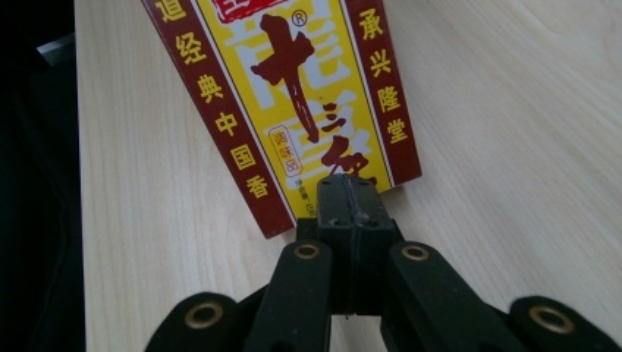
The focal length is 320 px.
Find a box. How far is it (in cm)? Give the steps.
Pixel: (283, 110)
Edges: (203, 120), (391, 44)
Apparent span = √((391 - 203)² + (120 - 44)²) = 203 px
True span ≈ 5.8 cm
Depth = focal length × true span / apparent span = 320 × 5.8 / 203 = 9.1 cm
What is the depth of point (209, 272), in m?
0.12
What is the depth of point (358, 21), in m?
0.09
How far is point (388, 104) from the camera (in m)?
0.10
